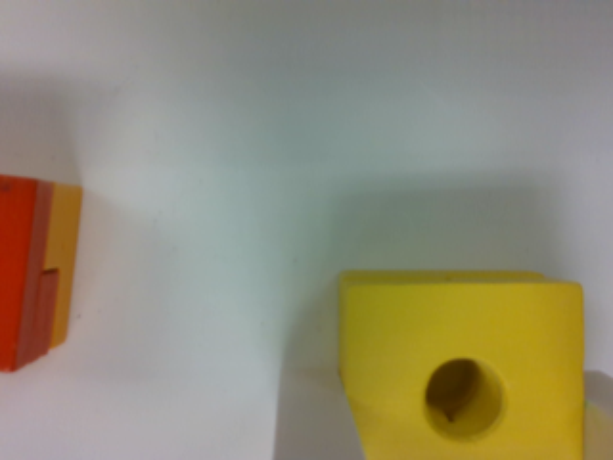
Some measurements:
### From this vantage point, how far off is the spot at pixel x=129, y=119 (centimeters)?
14.9

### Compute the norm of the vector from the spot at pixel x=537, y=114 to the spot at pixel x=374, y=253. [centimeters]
5.6

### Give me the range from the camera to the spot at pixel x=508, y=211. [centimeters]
15.5

